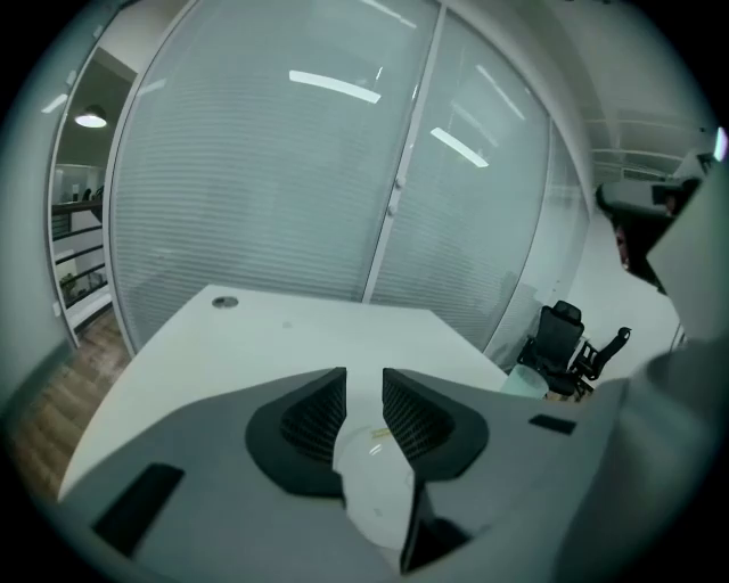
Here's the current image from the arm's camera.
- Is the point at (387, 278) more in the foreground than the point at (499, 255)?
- yes
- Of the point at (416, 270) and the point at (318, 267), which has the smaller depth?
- the point at (318, 267)
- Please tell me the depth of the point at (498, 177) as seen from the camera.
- 26 in
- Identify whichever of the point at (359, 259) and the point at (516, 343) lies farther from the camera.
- the point at (516, 343)
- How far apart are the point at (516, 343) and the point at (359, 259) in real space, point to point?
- 68 in
